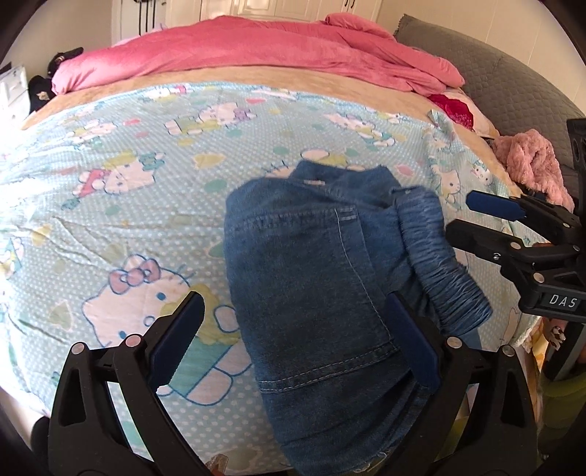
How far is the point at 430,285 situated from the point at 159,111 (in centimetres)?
42.2

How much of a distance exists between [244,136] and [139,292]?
0.716ft

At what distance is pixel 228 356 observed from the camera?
0.391 feet

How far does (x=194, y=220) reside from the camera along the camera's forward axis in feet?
0.577

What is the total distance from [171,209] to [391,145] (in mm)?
332

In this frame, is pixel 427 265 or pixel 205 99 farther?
pixel 205 99

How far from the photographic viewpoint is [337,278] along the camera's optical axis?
0.125m

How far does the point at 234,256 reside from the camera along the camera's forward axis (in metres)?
0.131

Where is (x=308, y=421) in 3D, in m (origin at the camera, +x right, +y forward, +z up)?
(0.008, 0.080, -0.090)

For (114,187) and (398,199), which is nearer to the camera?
(398,199)

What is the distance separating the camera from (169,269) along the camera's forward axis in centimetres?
14.5

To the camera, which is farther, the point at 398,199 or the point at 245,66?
the point at 245,66

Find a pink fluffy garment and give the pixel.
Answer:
[530, 164]

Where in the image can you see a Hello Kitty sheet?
[128,219]

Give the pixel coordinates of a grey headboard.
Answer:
(494, 84)

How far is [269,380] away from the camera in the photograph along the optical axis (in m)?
0.092

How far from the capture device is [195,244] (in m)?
0.163

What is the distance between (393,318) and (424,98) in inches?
44.57

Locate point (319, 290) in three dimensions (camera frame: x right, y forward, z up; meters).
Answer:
(0.014, 0.119, -0.031)

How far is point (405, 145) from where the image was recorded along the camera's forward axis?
33.9cm
